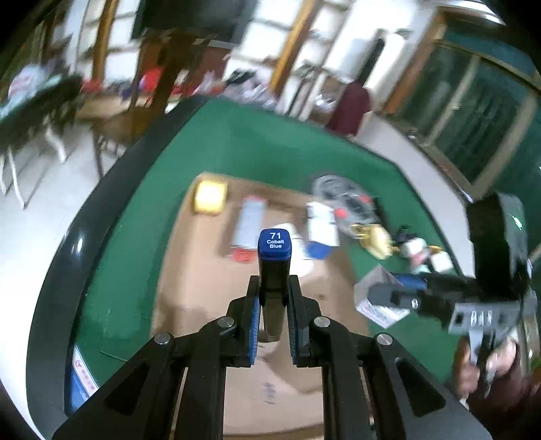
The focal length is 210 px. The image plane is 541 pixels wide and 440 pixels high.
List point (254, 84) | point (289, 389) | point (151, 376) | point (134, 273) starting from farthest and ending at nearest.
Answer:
point (254, 84) → point (134, 273) → point (289, 389) → point (151, 376)

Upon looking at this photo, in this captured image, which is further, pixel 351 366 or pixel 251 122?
pixel 251 122

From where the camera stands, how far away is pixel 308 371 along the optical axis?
18.2 cm

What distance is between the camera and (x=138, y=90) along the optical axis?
54.7cm

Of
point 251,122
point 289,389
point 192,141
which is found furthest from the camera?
point 251,122

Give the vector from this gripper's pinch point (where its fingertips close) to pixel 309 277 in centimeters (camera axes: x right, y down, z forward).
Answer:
(5.1, 2.5, 12.9)

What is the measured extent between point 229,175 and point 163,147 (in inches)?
5.61

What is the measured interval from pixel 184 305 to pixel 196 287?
0.082ft

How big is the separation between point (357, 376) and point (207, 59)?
2.308 metres

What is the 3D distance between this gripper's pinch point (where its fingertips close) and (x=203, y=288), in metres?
0.106

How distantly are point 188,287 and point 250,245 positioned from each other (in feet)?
0.266

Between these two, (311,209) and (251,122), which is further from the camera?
(251,122)

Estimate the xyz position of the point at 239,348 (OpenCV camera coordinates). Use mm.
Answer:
(-11, 45, 70)

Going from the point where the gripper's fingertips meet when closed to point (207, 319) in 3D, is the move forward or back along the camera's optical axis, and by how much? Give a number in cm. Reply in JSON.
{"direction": "forward", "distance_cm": 5.6}

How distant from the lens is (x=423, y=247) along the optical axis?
1.234 feet

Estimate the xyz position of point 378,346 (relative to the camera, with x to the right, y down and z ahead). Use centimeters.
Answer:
(4.1, 4.4, 6.2)

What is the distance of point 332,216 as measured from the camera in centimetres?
30.8

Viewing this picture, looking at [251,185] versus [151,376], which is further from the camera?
[251,185]

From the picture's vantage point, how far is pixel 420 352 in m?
0.237

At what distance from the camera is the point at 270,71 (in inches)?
64.76

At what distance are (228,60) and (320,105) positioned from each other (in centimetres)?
119.4

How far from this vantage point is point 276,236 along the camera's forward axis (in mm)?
94

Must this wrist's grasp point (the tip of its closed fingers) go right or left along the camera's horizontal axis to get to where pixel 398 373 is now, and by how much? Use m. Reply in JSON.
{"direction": "right", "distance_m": 0.043}

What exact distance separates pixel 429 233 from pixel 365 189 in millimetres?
272

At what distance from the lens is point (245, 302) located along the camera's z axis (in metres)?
0.098

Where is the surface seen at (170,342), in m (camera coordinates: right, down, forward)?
(-0.040, 0.045, 0.068)

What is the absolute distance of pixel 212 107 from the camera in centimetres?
52.9
